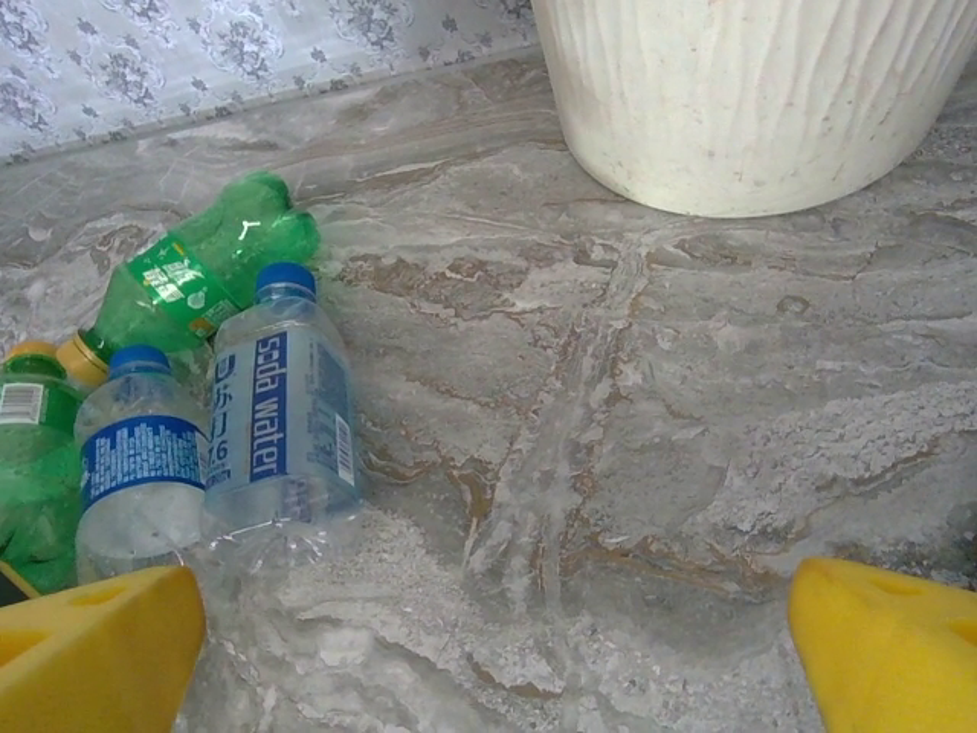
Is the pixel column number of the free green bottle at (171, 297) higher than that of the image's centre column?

No.

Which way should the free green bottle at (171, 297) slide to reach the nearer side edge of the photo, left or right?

Left.

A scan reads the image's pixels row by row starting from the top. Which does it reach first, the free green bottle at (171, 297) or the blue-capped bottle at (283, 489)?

The free green bottle.

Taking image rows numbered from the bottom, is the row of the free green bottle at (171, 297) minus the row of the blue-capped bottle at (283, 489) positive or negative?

Positive.

